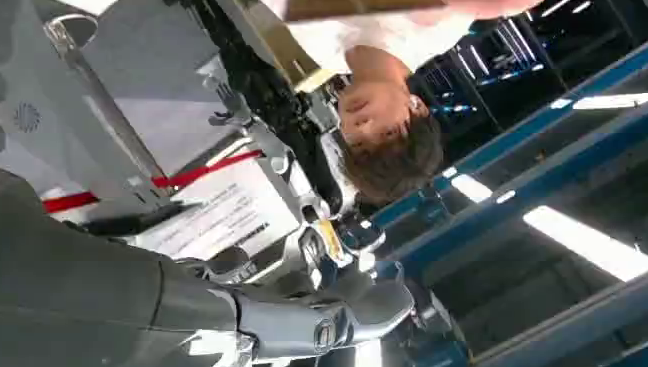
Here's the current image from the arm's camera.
Operator: What's the straight distance from the spot at pixel (557, 180) over to the spot at pixel (420, 148) (metres)? Just the number.
Robot: 3.13
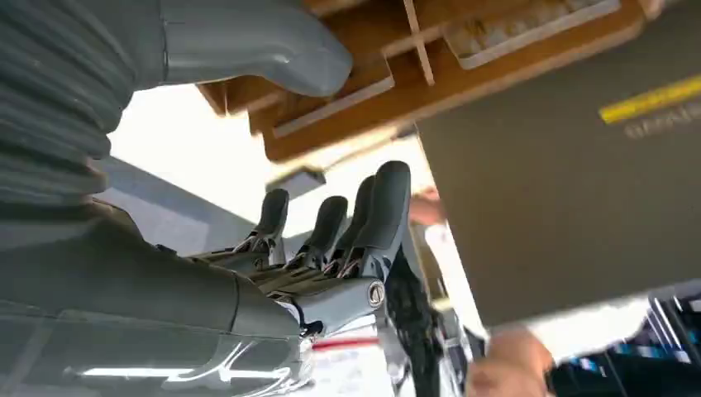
Operator: What's the straight distance from the spot at pixel (350, 126) over to the spot at pixel (330, 186) (metres)? Just the number.
Robot: 0.35
